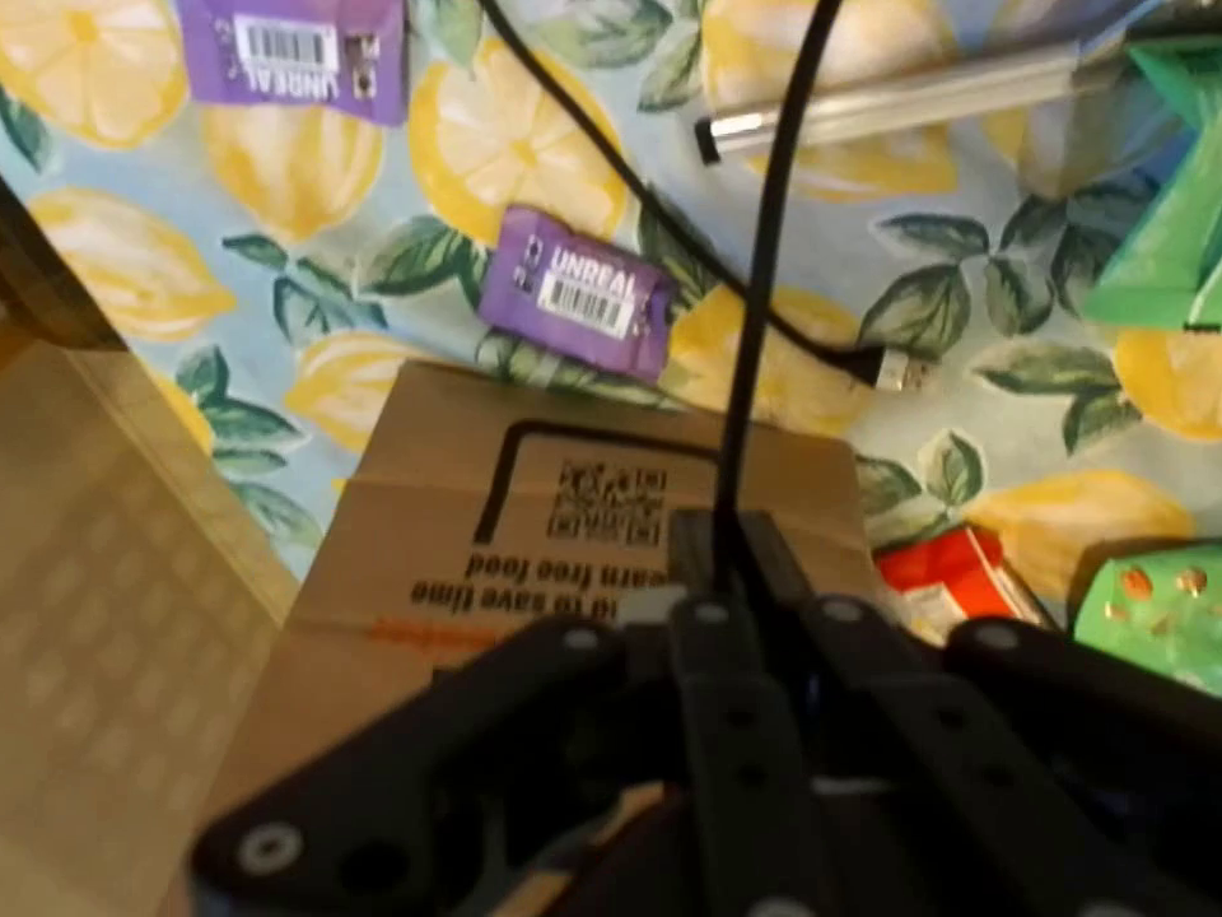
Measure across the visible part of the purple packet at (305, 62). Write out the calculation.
Real size: about 7.2 cm
Edge pixels: (186, 62), (404, 62)
Size in pixels = 404 - 186 = 218 px
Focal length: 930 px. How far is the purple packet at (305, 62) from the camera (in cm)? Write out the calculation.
Distance from the camera = focal length * real size / size in pixels = 930 * 7.2 / 218 = 30.7 cm
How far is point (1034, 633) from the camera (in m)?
0.121
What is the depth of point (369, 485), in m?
0.302
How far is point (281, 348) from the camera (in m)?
0.376
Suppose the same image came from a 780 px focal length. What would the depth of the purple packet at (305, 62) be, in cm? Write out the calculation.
Distance from the camera = focal length * real size / size in pixels = 780 * 7.2 / 218 = 25.8 cm
